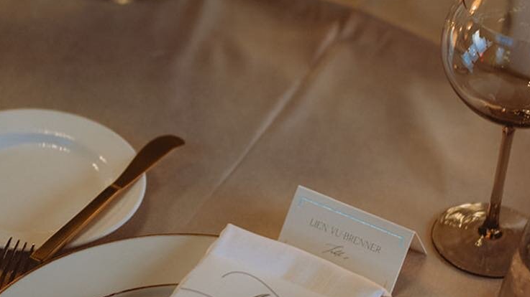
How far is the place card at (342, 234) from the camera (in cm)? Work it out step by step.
Edges: (297, 187), (424, 253)
True size: about 11.3 cm
Apparent size = sqrt((424 - 297)^2 + (253 - 187)^2) = 143 px
Focal length: about 1210 px
Depth = focal length * true size / apparent size = 1210 * 11.3 / 143 = 95.6 cm
